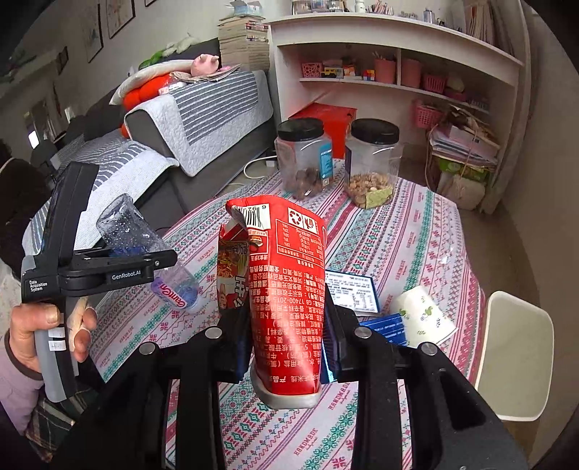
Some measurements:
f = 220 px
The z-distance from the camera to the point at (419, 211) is 40.5 cm.
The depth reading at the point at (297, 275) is 8.9 cm.
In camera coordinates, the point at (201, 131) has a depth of 72.2 cm.
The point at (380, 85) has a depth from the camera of 79.0 cm.
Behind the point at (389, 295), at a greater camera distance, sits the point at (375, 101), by 68.0 cm.
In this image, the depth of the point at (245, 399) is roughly 21.3 cm.
